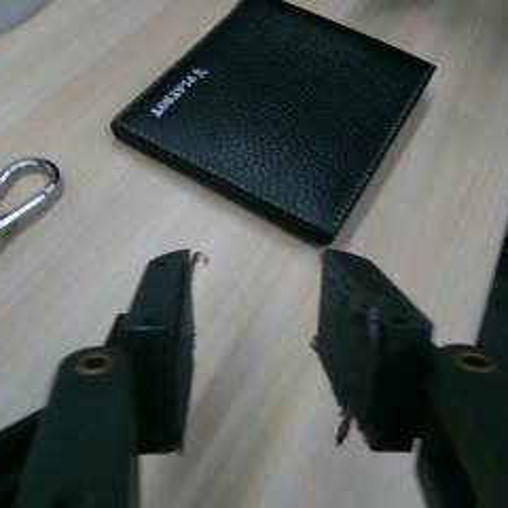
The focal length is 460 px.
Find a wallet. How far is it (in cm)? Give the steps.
Location: (269, 115)
Edge pixels: (187, 55), (379, 157)
Apparent size = sqrt((379 - 187)^2 + (157 - 55)^2) = 217 px
Actual size: about 9.6 cm
Distance = focal length * actual size / apparent size = 460 * 9.6 / 217 = 20.4 cm
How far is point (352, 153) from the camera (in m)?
0.18
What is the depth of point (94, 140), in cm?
18.7
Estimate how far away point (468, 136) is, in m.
0.21
